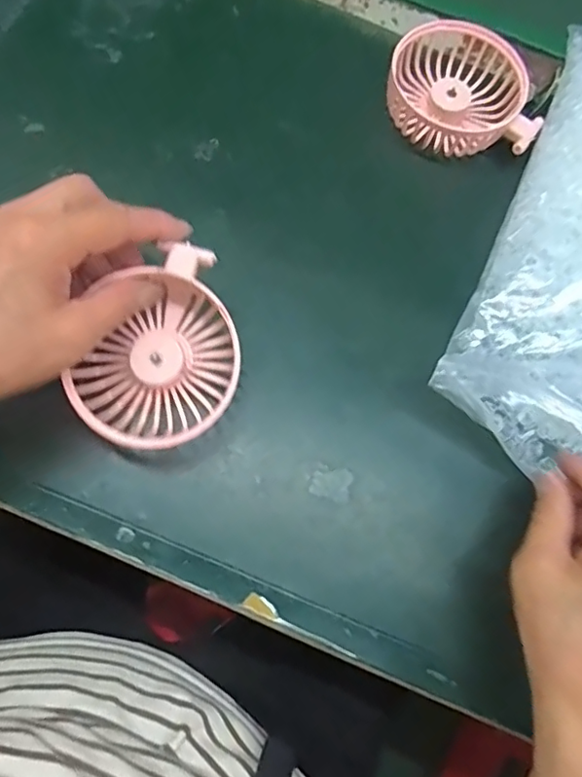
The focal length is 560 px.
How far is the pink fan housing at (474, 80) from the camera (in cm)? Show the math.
Edges: (390, 118), (542, 118)
Actual size ≈ 10.1 cm
Apparent size = 542 - 390 = 152 px
Depth = focal length · actual size / apparent size = 560 · 10.1 / 152 = 37.2 cm
